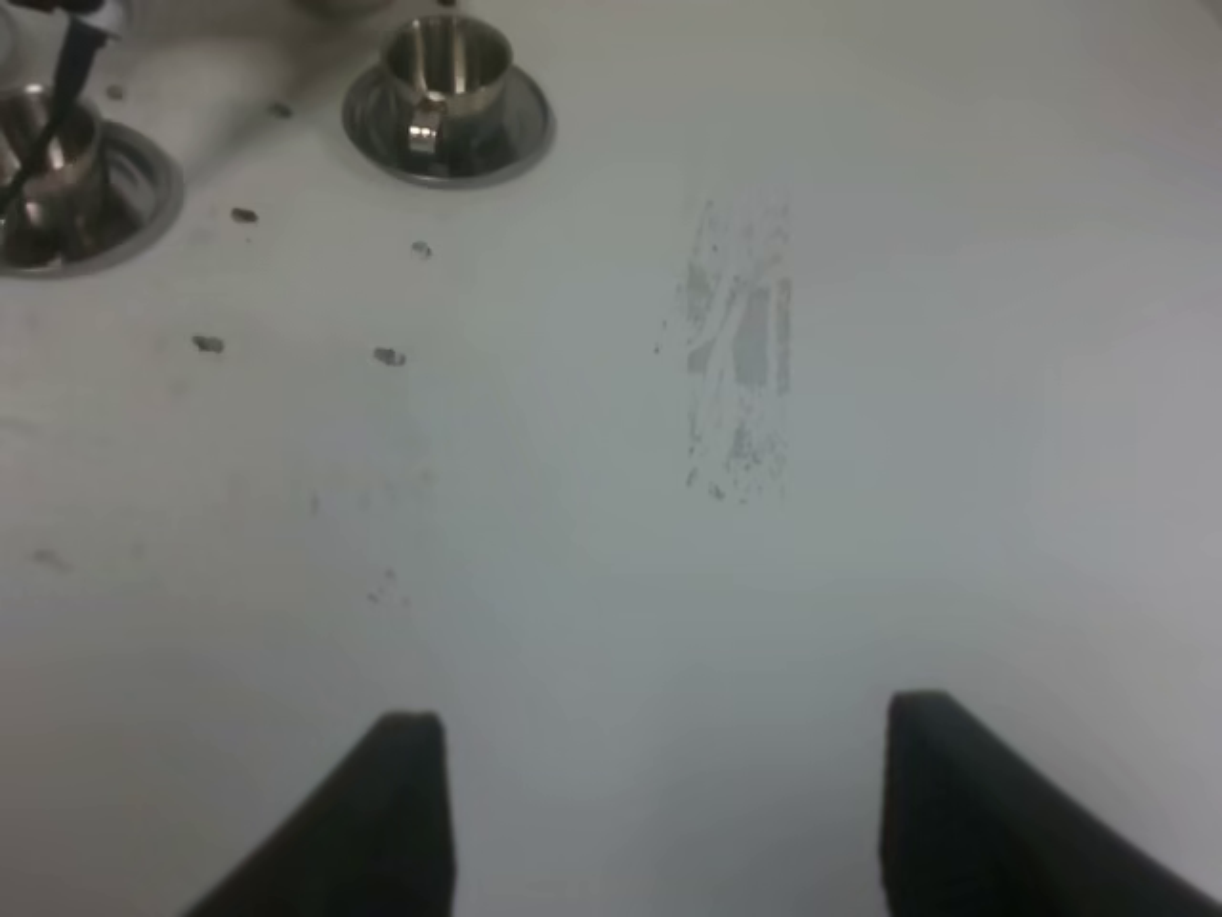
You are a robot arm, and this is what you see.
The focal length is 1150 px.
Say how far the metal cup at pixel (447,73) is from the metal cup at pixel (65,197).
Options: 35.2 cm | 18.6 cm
18.6 cm
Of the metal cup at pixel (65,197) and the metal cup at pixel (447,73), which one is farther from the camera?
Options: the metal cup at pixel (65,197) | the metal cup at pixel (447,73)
the metal cup at pixel (447,73)
